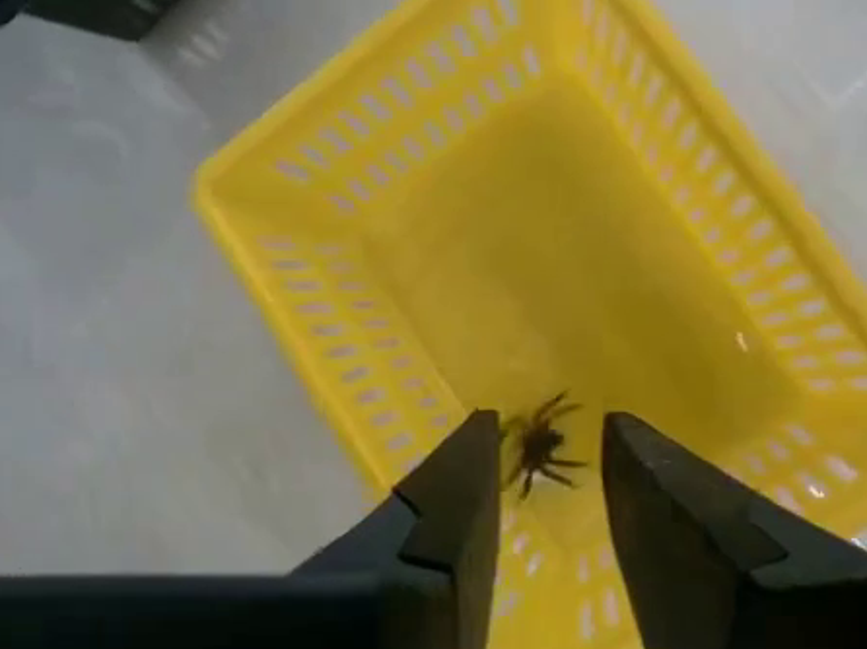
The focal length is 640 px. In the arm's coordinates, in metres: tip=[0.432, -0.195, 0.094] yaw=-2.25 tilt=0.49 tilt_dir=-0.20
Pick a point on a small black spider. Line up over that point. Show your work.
Small black spider: at (539, 451)
Going straight down, the gripper lands at: (611, 423)
Gap right in the image ≈ -0.022 m
Gap up in the image ≈ -0.008 m
Image right, in the arm's axes = (cos(yaw), sin(yaw)) = (cos(-2.25), sin(-2.25)) = (-0.628, -0.778)
Image up, in the arm's axes = (-sin(yaw), cos(yaw)) = (0.778, -0.628)
Move = gap right · image right + gap up · image up = -0.022 · (-0.628, -0.778) + (-0.008) · (0.778, -0.628) = (0.008, 0.022) m
Target = tip + move = (0.432, -0.195) + (0.008, 0.022) = (0.440, -0.173) m
Distance to move = √(0.008² + 0.022²) = 0.023 m
Lined up before moving (within 0.02 m)? 0.023 ≥ 0.02, so no
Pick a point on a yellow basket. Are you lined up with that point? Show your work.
Yellow basket: at (278, 171)
Going straight down, the gripper lands at: (611, 423)
Gap right in the image ≈ -0.080 m
Gap up in the image ≈ 0.068 m
Image right, in the arm's axes = (cos(yaw), sin(yaw)) = (cos(-2.25), sin(-2.25)) = (-0.628, -0.778)
Image up, in the arm's axes = (-sin(yaw), cos(yaw)) = (0.778, -0.628)
Move = gap right · image right + gap up · image up = -0.080 · (-0.628, -0.778) + 0.068 · (0.778, -0.628) = (0.103, 0.020) m
Target = tip + move = (0.432, -0.195) + (0.103, 0.020) = (0.535, -0.175) m
Distance to move = √(0.103² + 0.020²) = 0.105 m
Lined up (within 0.02 m)? 0.105 ≥ 0.02, so no
